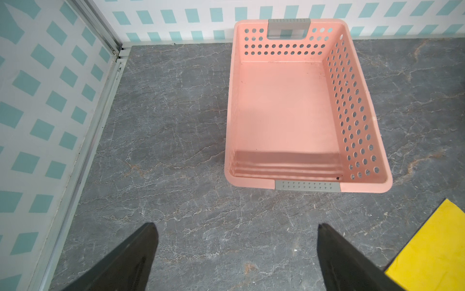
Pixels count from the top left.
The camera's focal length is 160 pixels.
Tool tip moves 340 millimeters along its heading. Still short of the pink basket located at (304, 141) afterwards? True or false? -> False
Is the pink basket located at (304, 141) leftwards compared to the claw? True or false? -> False
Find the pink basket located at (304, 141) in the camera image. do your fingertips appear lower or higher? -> Lower
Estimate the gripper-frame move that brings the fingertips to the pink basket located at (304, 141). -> Right 133 millimeters, down 53 millimeters, forward 211 millimeters
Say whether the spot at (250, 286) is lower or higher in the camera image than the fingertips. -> Lower
